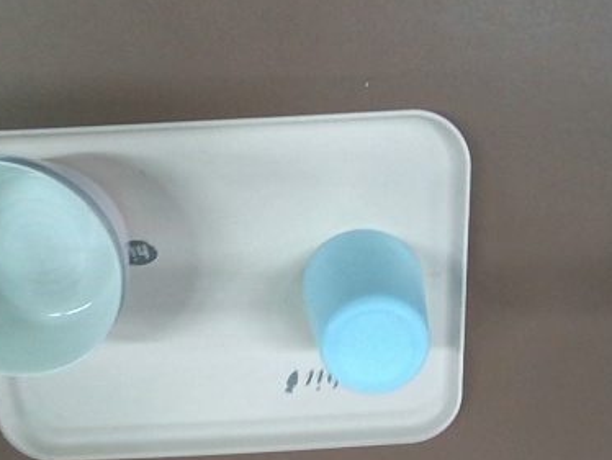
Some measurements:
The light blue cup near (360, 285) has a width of 6 cm.
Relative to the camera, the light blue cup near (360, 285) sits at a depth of 33 cm.
